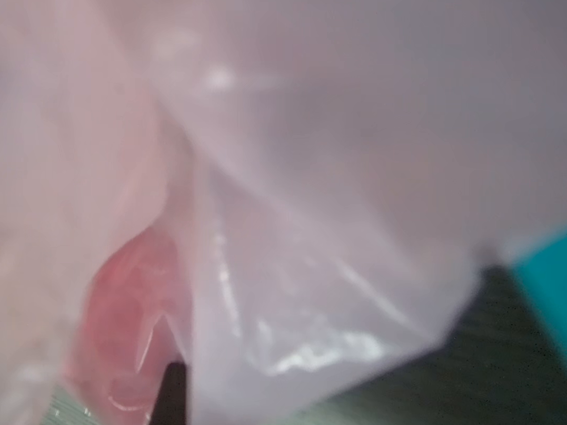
Please determine how far apart the point at 445,337 and the point at 353,377 are. (Unit: meters) Reply in plain English. -> The Euclidean distance from the point at 445,337 to the point at 353,377 measures 0.032 metres.
If you stretched a string from the point at 438,384 straight to the point at 427,361, how long would it be, in meters? Reply in plain English. -> The actual distance between the point at 438,384 and the point at 427,361 is close to 0.006 metres.
Tell me if the point at 516,314 is beyond 0.16 metres from the camera. -> No.
